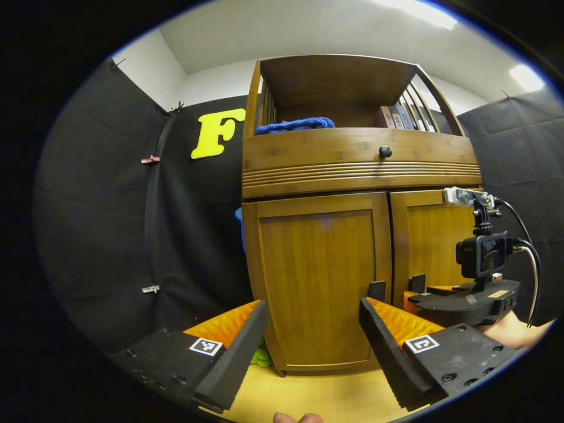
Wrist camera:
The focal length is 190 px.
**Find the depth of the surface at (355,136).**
33.5cm

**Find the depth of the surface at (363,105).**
71.8cm

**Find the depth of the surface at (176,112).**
91.0cm

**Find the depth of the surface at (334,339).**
31.7cm

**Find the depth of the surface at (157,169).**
85.0cm

